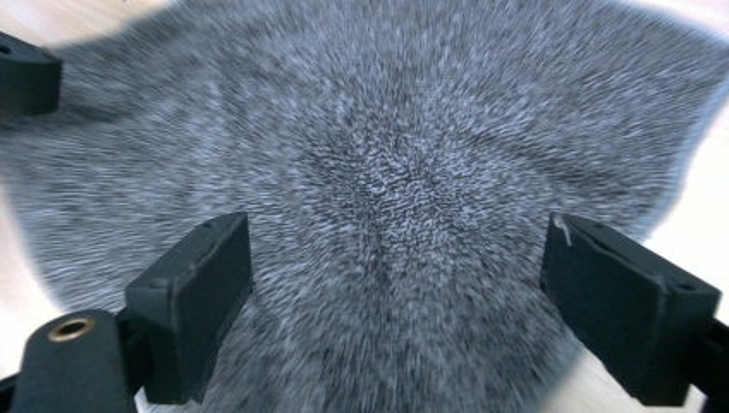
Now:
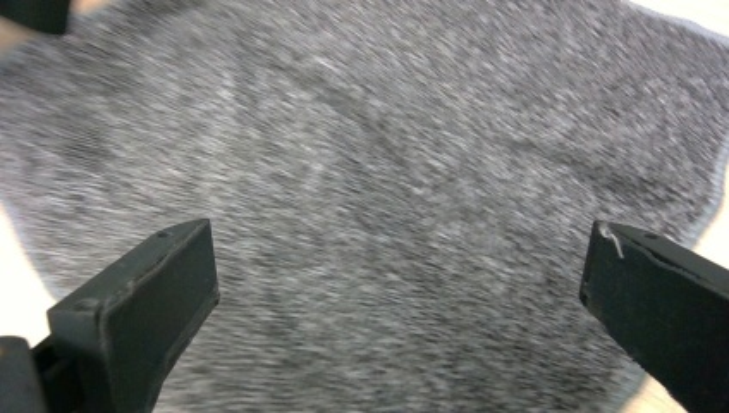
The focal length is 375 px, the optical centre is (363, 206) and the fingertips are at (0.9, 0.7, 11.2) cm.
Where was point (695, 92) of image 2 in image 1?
[663, 85]
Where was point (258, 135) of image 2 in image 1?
[249, 145]
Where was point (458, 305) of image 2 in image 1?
[408, 299]
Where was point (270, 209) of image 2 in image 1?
[256, 214]
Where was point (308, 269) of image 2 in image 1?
[288, 267]
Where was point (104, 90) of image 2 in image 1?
[106, 117]
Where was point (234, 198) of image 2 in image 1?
[225, 205]
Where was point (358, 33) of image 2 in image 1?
[334, 34]
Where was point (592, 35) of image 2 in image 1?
[561, 31]
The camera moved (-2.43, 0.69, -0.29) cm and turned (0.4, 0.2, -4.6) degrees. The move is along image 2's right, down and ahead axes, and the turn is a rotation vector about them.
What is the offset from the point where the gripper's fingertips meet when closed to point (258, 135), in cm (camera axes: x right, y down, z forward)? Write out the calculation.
Match in image 1: (249, 145)
Lens distortion: small
With the camera's turn undone = (249, 145) rotated by (-0.4, -0.2, 4.6) degrees = (253, 139)
Disparity in x = 253 - 258 = -5 px, too small to triangulate
Depth by eye ≈ 16.7 cm
Right of the camera = (x - centre x) × depth / focal length = (258 - 363) × 16.7 / 375 = -4.7 cm
Down from the camera = (y - centre y) × depth / focal length = (135 - 206) × 16.7 / 375 = -3.2 cm
From the fingertips = (right, down, depth) - fingertips = (-4.7, -3.2, 16.7) - (0.9, 0.7, 11.2) = (-5.6, -3.9, 5.5) cm
Would the fingertips close on that exact spot? no
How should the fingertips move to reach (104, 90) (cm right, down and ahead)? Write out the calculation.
Match in image 1: (106, 117)
Lens distortion: small
With the camera's turn undone = (106, 117) rotated by (-0.4, -0.2, 4.6) degrees = (112, 99)
Disparity in y = 99 - 90 = 9 px, too small to triangulate
Depth by eye ≈ 18.8 cm
Right of the camera ≈ -13.2 cm
Down from the camera ≈ -5.9 cm
From the fingertips = (right, down, depth) - fingertips = (-13.2, -5.9, 18.8) - (0.9, 0.7, 11.2) = (-14.1, -6.6, 7.6) cm
Would the fingertips close on that exact spot? no
